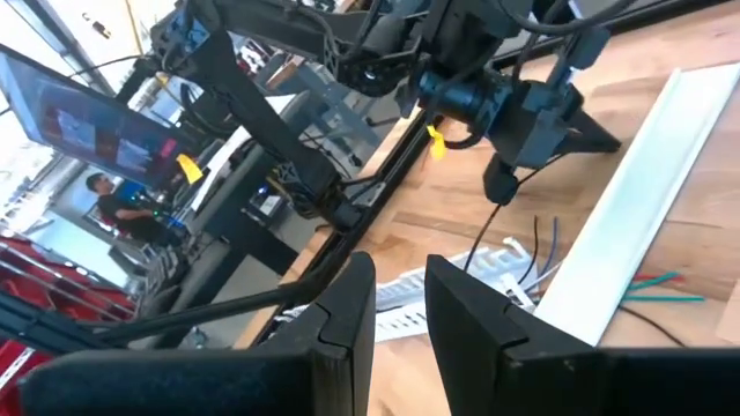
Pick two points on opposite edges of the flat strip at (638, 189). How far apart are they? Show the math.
Actual size ≈ 5.9 cm
Edge pixels: (613, 176), (670, 207)
Size in pixels = √((670 − 613)² + (207 − 176)²) = 65 px
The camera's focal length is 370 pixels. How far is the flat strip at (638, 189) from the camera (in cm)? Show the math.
Depth = focal length × actual size ÷ size in pixels = 370 × 5.9 ÷ 65 = 33.6 cm
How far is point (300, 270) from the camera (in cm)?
74.6
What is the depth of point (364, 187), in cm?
69.0
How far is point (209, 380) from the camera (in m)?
0.034
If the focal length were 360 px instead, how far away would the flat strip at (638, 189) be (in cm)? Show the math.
Depth = focal length × actual size ÷ size in pixels = 360 × 5.9 ÷ 65 = 32.7 cm
